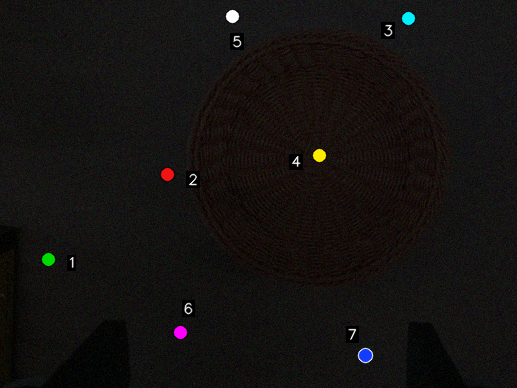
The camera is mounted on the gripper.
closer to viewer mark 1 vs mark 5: mark 5
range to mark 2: 60 centimeters
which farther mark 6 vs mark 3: mark 6
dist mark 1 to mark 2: 19 centimeters
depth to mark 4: 56 centimeters
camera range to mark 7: 63 centimeters
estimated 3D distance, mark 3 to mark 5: 21 centimeters
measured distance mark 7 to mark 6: 25 centimeters
